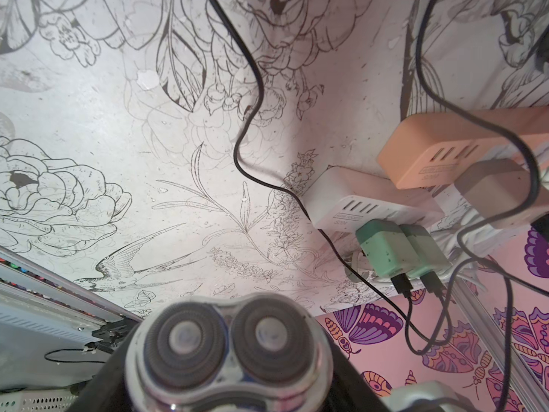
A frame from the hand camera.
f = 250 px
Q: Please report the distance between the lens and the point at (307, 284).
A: The camera is 20 inches from the point at (307, 284).
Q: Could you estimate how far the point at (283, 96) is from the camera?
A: Its depth is about 6 inches.
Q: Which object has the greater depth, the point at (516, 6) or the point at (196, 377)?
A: It's the point at (516, 6).
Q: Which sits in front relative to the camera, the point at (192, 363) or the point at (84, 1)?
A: It's the point at (192, 363).
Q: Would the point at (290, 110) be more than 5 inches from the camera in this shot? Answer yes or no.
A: yes
